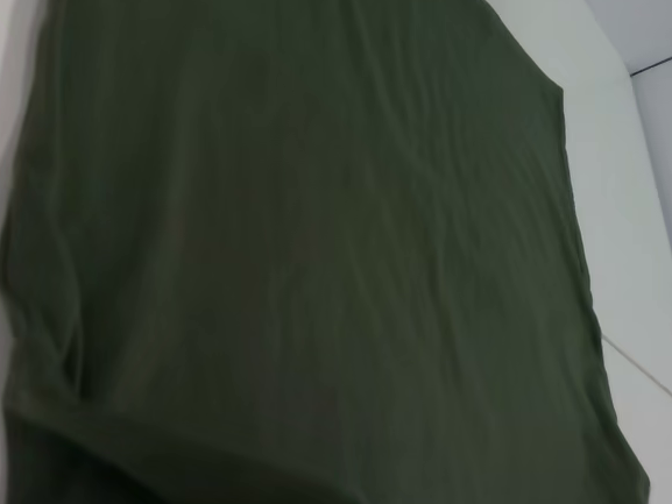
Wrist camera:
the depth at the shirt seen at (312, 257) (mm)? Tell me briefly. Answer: Close to 321 mm.
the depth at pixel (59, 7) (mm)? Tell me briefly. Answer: Close to 249 mm.
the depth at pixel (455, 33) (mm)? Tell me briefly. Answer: Close to 553 mm.
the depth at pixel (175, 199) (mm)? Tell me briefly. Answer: Close to 261 mm.
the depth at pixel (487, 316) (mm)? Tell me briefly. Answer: Close to 447 mm.
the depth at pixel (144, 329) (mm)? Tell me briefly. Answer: Close to 228 mm.
